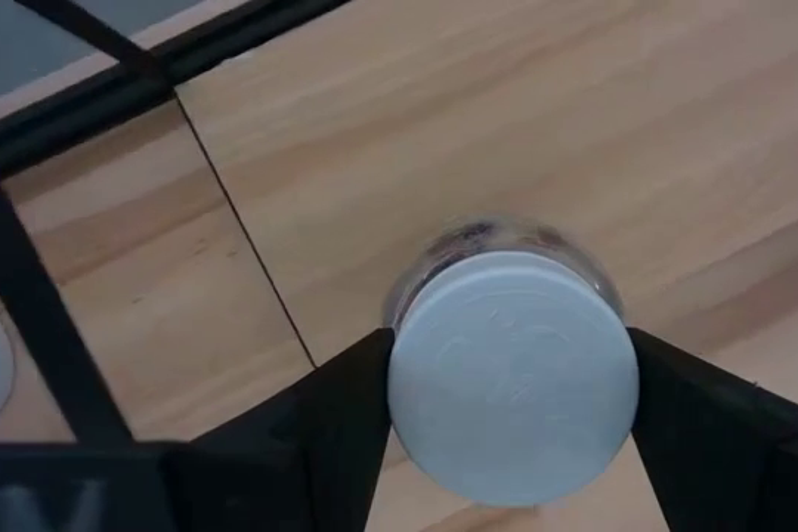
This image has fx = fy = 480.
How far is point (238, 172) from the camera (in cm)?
23.3
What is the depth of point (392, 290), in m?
0.236
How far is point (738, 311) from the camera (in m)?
0.292
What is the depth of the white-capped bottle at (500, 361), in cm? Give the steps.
Actual size ~ 4.7 cm
Edge pixels: (390, 367), (635, 355)
Size in the image = sqrt((635 - 390)**2 + (367 - 355)**2) = 245 px
Depth = focal length * actual size / size in the image = 480 * 4.7 / 245 = 9.2 cm
